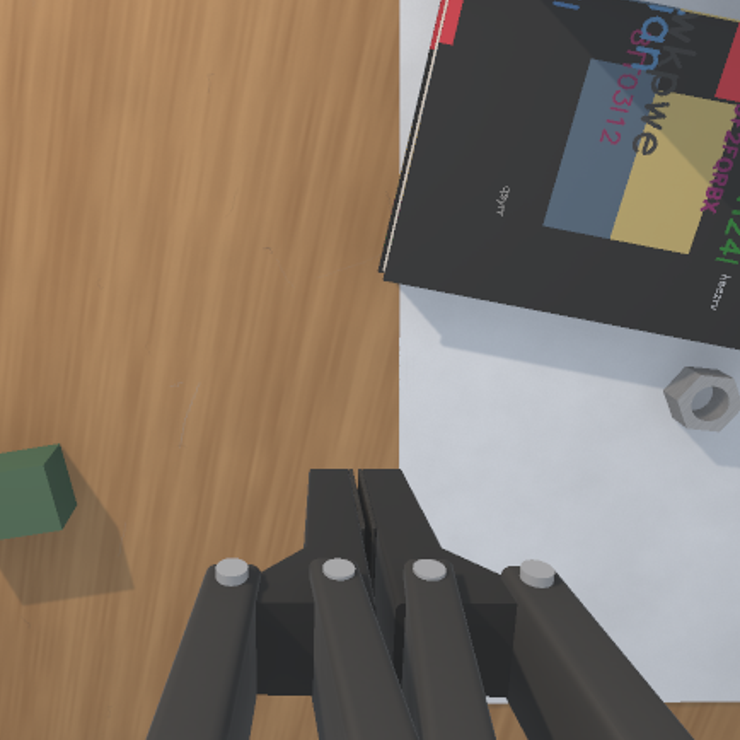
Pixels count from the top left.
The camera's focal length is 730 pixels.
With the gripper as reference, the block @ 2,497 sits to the left.
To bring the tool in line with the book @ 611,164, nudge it right.
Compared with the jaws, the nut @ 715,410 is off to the right.
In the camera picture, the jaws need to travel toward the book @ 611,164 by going up.
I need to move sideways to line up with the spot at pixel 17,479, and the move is 13.6 cm to the left.
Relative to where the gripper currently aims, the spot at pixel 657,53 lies 13.3 cm to the right and 9.9 cm up.
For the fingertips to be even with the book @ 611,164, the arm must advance 17.7 cm.
